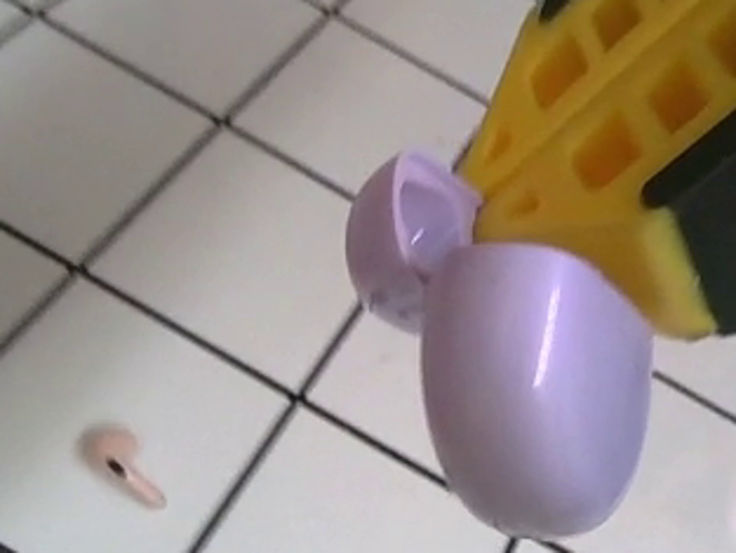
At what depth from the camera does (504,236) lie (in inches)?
5.35

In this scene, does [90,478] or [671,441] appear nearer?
[90,478]

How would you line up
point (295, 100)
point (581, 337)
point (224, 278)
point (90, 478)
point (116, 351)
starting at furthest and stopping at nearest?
1. point (295, 100)
2. point (224, 278)
3. point (116, 351)
4. point (90, 478)
5. point (581, 337)

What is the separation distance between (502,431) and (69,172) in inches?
13.23

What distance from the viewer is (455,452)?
0.360 ft

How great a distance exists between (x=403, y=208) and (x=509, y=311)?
0.024 meters

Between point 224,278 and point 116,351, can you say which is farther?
point 224,278

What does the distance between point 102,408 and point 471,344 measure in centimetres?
27.2

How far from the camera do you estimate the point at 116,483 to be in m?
0.339

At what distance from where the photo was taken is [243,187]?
42.1cm

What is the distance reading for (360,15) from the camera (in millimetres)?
499

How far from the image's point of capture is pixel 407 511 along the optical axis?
354 mm

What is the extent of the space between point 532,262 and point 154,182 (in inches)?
12.85

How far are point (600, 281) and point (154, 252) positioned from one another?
0.992 ft

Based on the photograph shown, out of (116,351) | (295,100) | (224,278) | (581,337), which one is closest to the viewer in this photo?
(581,337)

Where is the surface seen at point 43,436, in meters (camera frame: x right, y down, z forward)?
(-0.112, 0.056, 0.343)

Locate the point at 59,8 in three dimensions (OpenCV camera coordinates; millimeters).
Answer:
(-141, -125, 454)

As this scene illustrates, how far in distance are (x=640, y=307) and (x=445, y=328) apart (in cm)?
3.7

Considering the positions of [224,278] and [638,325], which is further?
[224,278]

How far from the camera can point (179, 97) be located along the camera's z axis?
1.449 ft

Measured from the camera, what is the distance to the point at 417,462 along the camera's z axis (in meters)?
0.366

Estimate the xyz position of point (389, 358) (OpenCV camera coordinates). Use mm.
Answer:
(10, 34, 388)

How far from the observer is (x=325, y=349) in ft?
1.261
